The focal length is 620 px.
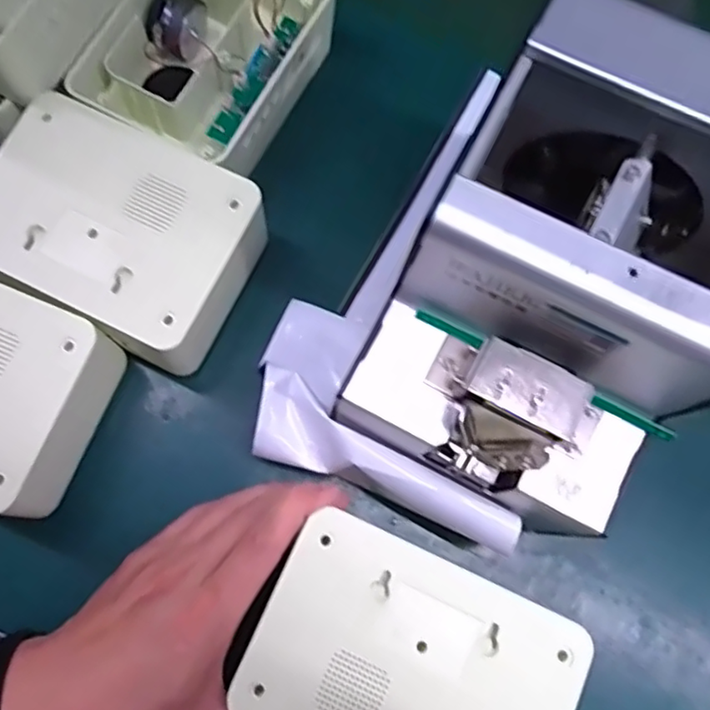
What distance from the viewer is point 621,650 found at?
1.088ft

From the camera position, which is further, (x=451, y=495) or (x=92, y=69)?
(x=92, y=69)

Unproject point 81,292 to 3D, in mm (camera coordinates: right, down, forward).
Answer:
(-140, -32, 300)

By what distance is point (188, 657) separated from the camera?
0.255m

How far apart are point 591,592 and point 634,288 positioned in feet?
0.626

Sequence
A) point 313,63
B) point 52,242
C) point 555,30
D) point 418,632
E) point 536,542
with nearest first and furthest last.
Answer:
point 555,30
point 418,632
point 52,242
point 536,542
point 313,63

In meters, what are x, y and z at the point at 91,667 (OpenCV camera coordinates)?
(-0.115, 0.136, 0.250)

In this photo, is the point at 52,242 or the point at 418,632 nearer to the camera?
the point at 418,632

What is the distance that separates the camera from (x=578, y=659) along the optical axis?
27.8 centimetres

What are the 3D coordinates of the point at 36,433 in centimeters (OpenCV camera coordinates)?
(-15.2, 3.7, 27.5)

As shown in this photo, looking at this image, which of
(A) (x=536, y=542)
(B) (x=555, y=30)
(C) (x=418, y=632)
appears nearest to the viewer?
(B) (x=555, y=30)

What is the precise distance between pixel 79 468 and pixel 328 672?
17.2 cm

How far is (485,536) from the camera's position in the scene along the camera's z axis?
0.292 m

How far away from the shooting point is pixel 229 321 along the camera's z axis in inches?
14.01

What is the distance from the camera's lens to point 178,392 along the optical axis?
34.4 cm

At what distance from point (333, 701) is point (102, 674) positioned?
101mm

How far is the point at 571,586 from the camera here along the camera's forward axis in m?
0.339

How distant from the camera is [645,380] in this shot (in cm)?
28.0

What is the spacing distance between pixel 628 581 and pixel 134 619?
0.255 m

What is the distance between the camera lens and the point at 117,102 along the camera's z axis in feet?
1.160

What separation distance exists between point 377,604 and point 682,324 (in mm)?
167

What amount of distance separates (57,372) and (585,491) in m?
0.246
